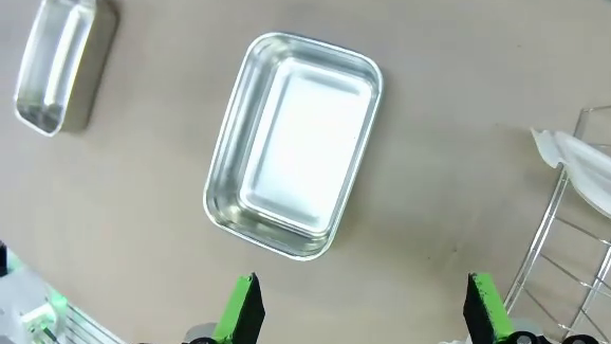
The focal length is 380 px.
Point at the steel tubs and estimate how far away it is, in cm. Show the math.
Pixel: (301, 140)
Opposite edges: (257, 244), (324, 43)
Size in the image = √((324 - 257)² + (244 - 43)²) = 212 px
Real size ≈ 18.7 cm
Depth = focal length · real size / size in the image = 380 · 18.7 / 212 = 33.5 cm
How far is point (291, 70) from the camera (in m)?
0.370
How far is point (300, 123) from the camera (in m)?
0.372
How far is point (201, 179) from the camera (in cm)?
39.6
